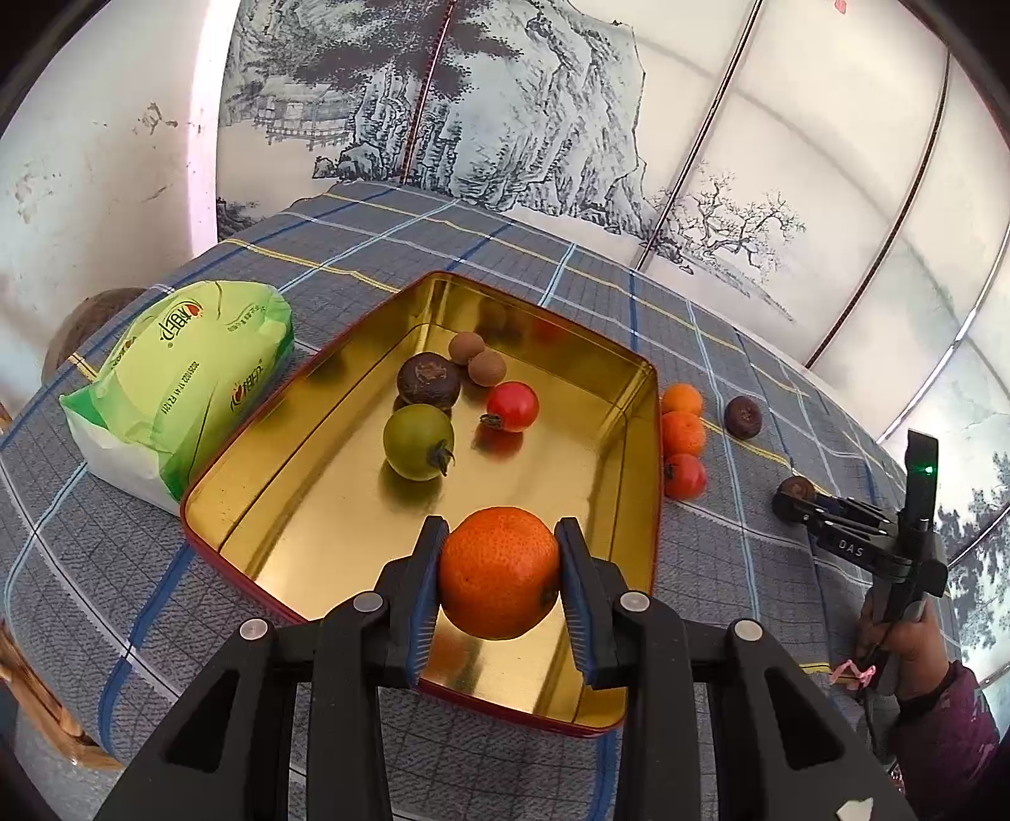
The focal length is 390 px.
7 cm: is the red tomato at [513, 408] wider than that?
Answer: Nope.
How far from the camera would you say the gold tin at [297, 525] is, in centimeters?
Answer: Depth: 16.0 cm.
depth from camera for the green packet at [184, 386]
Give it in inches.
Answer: Somewhere near 5.0 in.
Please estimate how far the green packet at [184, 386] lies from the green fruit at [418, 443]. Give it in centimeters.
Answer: 11.4 cm or so.
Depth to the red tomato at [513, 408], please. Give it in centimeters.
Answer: Its depth is about 22.1 cm.
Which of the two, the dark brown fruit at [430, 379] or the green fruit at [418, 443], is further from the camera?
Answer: The dark brown fruit.
